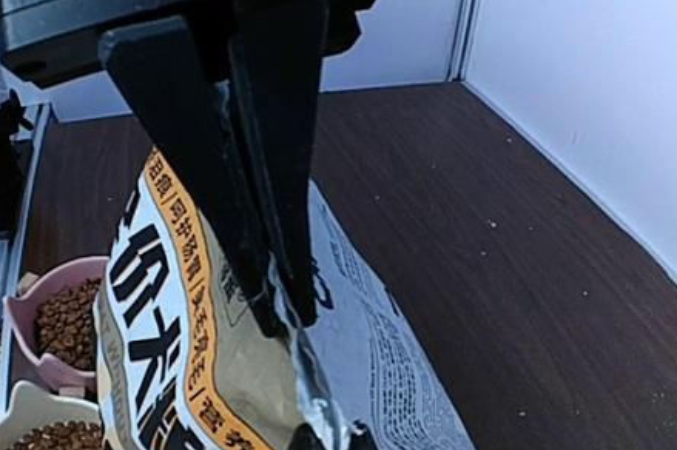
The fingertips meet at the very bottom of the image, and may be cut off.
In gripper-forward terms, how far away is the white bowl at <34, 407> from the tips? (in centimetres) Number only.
14.6

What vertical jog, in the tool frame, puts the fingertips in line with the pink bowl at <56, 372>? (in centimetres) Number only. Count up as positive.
-17.8

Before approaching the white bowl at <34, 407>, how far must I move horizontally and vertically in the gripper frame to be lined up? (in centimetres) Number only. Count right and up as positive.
[-20.8, -19.2]

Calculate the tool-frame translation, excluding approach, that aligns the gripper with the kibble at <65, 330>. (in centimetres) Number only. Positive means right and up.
[-21.1, -18.4]

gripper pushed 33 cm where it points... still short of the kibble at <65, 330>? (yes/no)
No.

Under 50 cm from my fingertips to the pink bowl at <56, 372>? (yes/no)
Yes.

